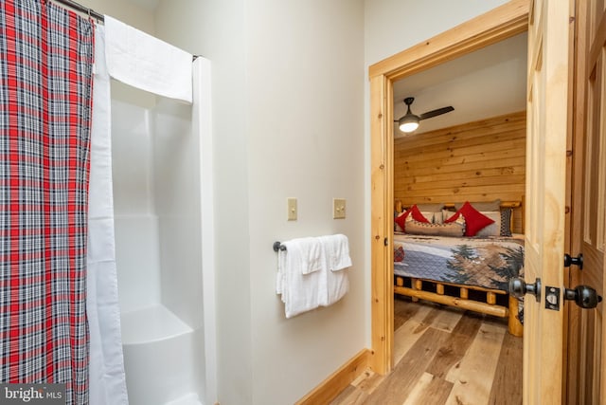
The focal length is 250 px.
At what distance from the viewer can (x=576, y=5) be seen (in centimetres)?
87

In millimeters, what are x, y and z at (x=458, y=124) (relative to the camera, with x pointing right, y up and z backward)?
(2597, 1294, -4094)

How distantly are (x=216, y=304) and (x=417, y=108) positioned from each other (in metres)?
3.41

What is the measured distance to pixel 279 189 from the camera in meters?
1.21

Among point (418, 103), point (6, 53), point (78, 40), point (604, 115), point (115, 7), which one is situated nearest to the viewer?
point (604, 115)

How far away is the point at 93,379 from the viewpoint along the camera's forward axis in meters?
0.97

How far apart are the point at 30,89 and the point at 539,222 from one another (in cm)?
169

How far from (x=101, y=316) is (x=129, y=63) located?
106 centimetres

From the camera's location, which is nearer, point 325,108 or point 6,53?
point 6,53

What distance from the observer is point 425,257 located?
8.64ft

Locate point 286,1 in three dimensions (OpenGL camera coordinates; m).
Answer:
(-0.08, 1.01, -1.24)

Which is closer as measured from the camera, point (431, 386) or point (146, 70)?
point (146, 70)

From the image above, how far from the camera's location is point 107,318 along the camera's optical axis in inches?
39.9

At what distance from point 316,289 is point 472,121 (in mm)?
4167

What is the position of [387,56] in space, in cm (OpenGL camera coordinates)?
(56, 96, -162)

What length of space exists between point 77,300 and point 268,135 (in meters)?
0.98

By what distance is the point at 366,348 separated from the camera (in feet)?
5.75

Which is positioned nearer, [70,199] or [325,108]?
[70,199]

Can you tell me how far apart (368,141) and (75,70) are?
5.07ft

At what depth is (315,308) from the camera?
1381 mm

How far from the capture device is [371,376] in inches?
66.0

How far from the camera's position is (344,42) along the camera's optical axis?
1.57 meters

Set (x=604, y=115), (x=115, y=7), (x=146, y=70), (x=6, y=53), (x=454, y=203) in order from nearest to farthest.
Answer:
1. (x=604, y=115)
2. (x=6, y=53)
3. (x=146, y=70)
4. (x=115, y=7)
5. (x=454, y=203)
